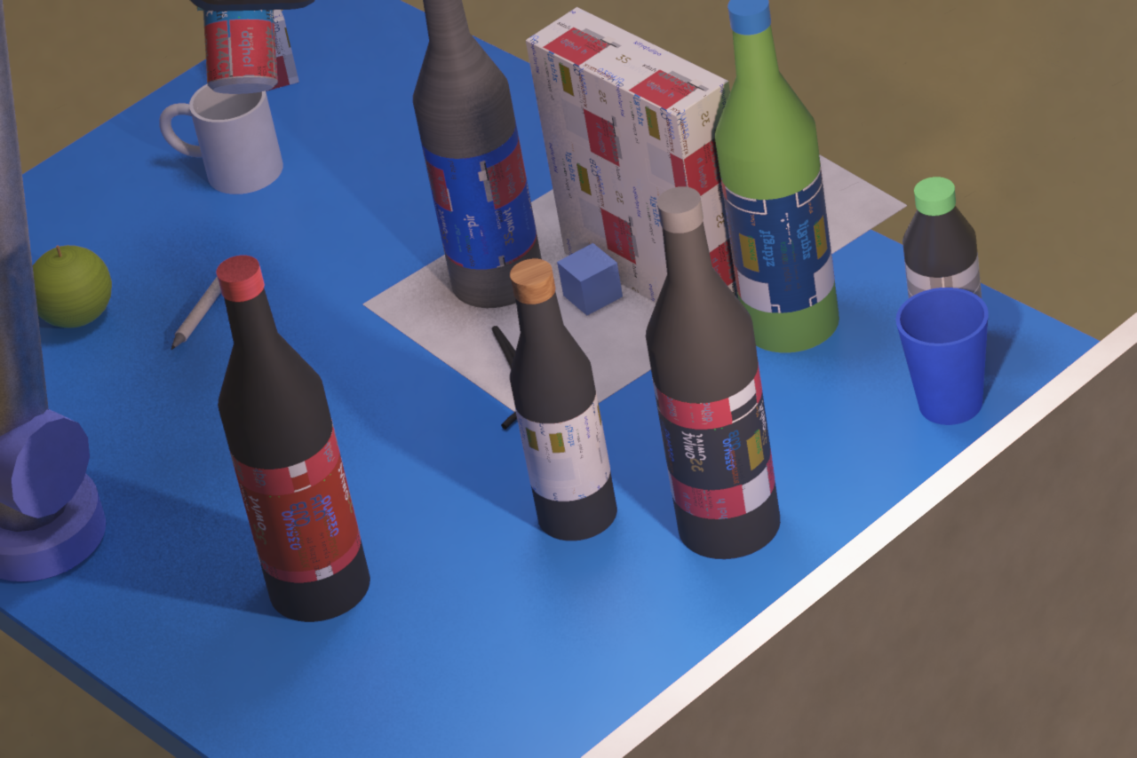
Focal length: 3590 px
How far from the camera would you say the pen at (196, 313) is, in m? About 2.91 metres
How far from the camera would you say the box at (627, 143) is, in m? About 2.75 metres
How far from the camera would you say the bottle at (774, 195) is, in m? About 2.68 metres
How far from the camera would you say the mug at (229, 138) is, in m? About 3.01 metres
How far from the camera would you say the spot at pixel (520, 204) is, in m? About 2.83 metres
